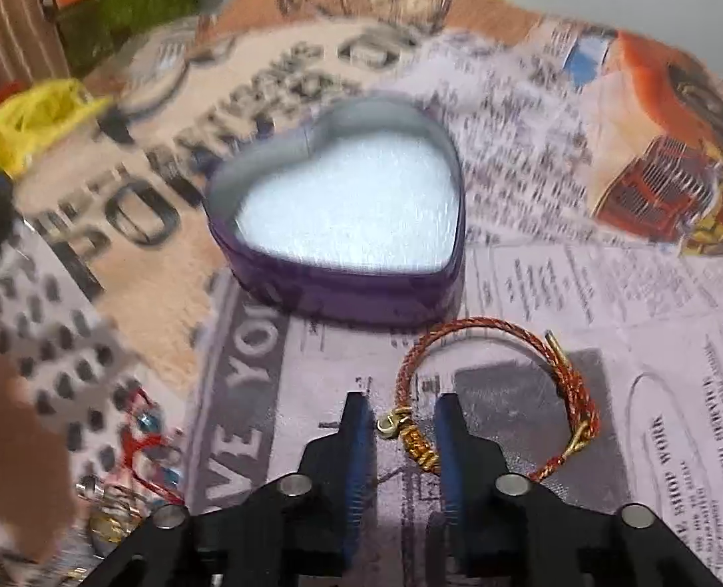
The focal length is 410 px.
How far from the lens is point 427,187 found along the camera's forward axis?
0.506ft

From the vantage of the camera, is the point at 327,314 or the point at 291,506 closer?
the point at 291,506

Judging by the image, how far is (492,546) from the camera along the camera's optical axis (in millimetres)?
62

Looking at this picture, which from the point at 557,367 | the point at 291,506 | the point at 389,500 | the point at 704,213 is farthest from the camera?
the point at 704,213

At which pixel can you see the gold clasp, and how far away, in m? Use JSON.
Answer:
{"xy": [413, 439], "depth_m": 0.117}

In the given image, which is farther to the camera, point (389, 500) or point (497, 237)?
point (497, 237)

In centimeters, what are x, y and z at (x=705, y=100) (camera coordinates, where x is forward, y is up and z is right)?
(34.0, 25.4, 42.8)

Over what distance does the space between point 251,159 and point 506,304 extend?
0.12 meters

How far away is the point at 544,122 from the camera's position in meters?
0.21

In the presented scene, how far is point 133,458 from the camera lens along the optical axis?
11.5 centimetres

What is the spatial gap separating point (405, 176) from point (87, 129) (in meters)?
0.21

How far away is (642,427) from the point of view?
10.9 centimetres

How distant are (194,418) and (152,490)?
29 mm

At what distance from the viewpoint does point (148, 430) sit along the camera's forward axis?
4.78 inches

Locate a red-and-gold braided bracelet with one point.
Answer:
[496, 392]

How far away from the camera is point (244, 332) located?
5.83 inches

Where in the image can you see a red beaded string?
(143,452)

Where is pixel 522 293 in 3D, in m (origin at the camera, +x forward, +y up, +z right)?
(0.150, 0.000, 0.062)

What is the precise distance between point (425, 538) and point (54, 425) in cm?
13.2

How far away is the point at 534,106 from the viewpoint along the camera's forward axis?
21.6 centimetres
